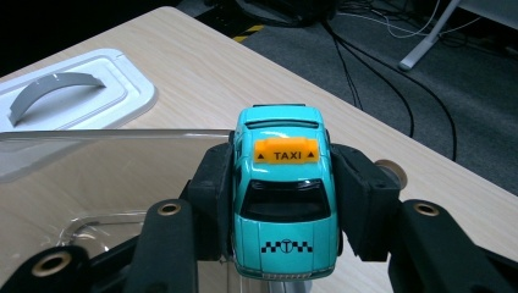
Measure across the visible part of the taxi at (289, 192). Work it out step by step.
Actual size ≈ 3.2 cm
Opposite edges: (233, 192), (334, 192)
Apparent size = 334 - 233 = 101 px
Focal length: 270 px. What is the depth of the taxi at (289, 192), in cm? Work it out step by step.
Distance from the camera = focal length × actual size / apparent size = 270 × 3.2 / 101 = 8.6 cm
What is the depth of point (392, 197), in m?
0.07
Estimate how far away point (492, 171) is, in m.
1.19
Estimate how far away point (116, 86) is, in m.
0.41
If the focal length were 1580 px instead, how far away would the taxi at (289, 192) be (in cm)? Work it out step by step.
Distance from the camera = focal length × actual size / apparent size = 1580 × 3.2 / 101 = 50.1 cm
